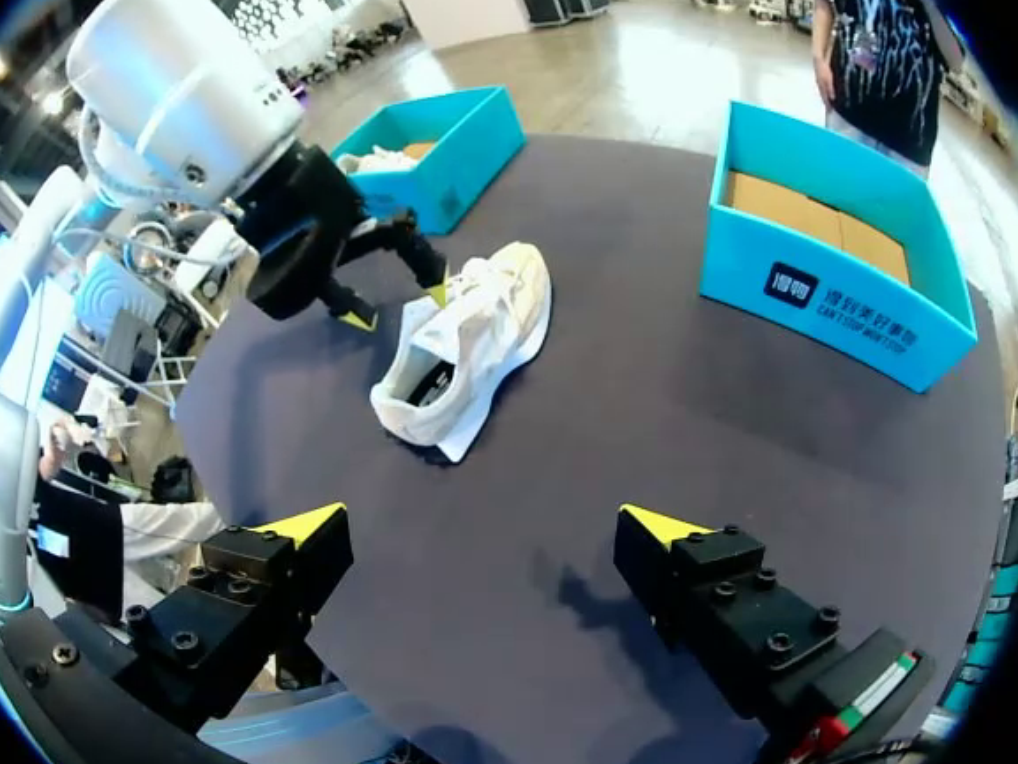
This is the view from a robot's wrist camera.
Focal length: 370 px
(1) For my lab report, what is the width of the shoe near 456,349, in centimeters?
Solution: The shoe near 456,349: about 13.2 cm.
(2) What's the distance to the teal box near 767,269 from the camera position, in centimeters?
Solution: The camera is 29.0 cm from the teal box near 767,269.
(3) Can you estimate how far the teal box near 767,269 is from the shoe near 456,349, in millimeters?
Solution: Looks like 337 mm.
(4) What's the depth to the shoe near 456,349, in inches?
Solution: The shoe near 456,349 sits about 14.2 in away.
